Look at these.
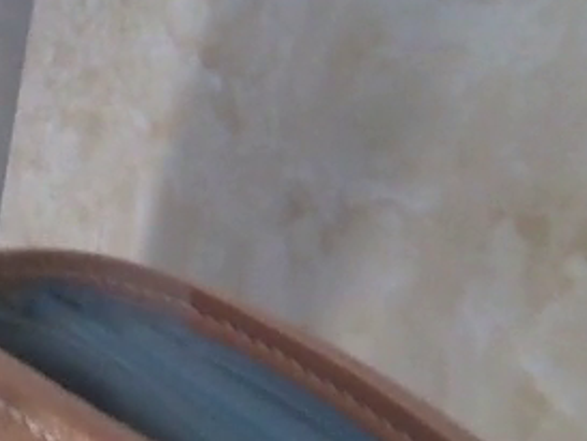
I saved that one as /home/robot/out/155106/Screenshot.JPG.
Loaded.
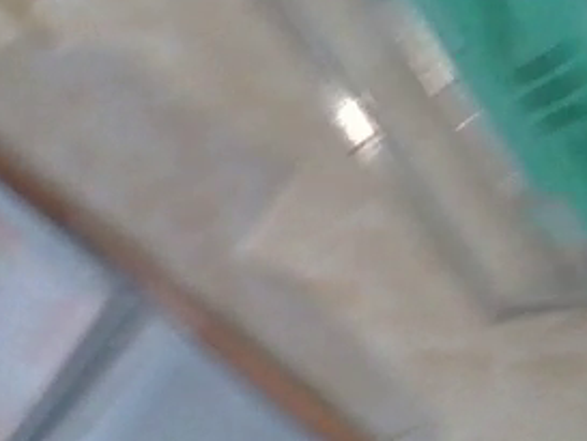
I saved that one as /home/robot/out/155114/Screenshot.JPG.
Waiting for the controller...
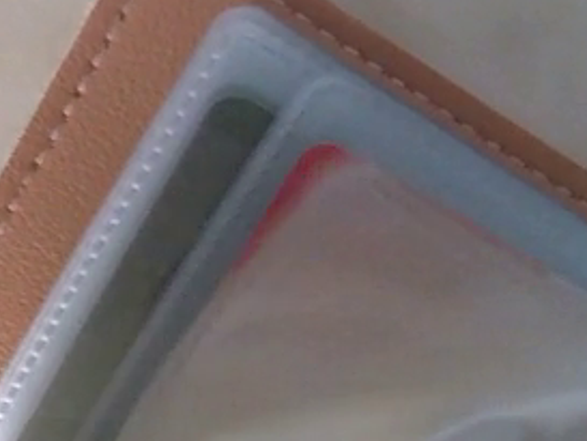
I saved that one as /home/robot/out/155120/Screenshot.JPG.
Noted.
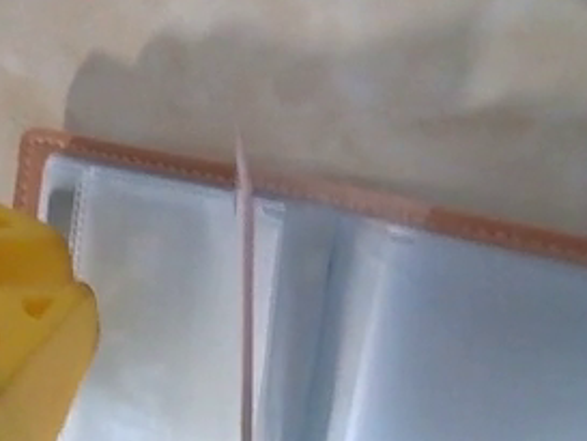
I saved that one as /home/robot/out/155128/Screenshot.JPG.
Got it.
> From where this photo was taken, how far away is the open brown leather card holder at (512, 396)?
around 15.3 cm
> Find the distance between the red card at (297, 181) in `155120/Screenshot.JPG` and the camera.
around 8.3 cm
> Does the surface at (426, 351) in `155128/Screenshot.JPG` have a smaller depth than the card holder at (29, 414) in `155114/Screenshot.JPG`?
yes
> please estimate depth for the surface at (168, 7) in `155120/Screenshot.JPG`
around 9.0 cm
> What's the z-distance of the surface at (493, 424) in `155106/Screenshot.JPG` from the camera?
around 19.4 cm
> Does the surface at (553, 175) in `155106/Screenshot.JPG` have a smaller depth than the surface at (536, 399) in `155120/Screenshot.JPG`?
no
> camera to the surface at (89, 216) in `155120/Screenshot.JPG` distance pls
around 9.1 cm
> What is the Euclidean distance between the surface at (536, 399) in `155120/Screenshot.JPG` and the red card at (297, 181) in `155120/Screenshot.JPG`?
around 3.3 cm
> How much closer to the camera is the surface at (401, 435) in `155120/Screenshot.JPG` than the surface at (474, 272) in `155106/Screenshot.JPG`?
11.7 cm
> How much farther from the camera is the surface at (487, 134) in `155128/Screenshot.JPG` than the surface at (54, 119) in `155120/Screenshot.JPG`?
6.3 cm
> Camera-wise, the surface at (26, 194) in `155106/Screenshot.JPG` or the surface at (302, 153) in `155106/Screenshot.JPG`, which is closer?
the surface at (302, 153) in `155106/Screenshot.JPG`
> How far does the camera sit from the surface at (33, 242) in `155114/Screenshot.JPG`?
around 19.7 cm
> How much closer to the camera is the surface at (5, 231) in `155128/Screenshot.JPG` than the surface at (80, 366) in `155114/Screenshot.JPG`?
4.5 cm
